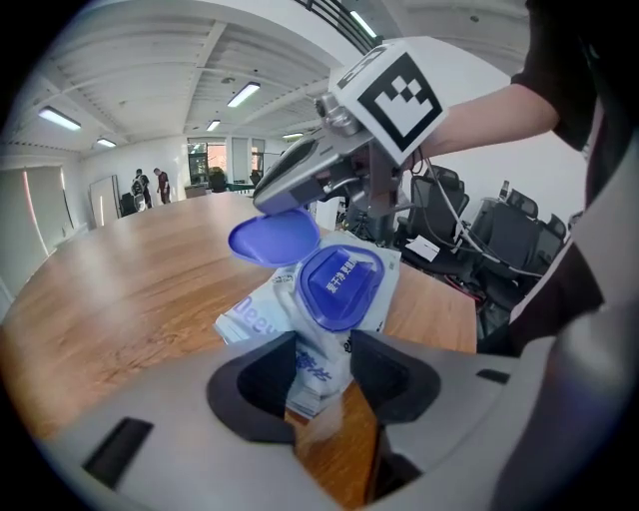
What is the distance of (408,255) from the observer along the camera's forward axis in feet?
3.519

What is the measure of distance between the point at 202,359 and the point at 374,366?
8.3 centimetres

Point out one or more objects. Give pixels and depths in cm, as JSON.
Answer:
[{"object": "round blue lid", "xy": [272, 239], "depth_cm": 15.9}]

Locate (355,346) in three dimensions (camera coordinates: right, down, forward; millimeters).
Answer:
(22, 59, 88)

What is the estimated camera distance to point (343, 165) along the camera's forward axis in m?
0.111

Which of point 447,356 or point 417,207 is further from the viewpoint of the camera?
point 417,207

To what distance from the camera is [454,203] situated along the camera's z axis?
109.9 centimetres

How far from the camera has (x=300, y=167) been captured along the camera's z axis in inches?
4.79

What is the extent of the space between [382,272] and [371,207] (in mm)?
71

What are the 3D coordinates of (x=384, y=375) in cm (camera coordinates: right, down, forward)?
(3.0, 5.7, 5.8)

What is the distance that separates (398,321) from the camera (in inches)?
5.12

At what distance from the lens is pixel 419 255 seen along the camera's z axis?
3.456ft

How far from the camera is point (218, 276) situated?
0.162 m

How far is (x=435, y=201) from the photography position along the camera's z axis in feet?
3.927

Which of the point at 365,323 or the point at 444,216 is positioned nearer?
the point at 365,323

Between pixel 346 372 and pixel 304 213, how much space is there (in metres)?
0.178

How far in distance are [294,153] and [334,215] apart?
7.393ft

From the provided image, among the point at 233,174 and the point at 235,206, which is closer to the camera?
the point at 235,206
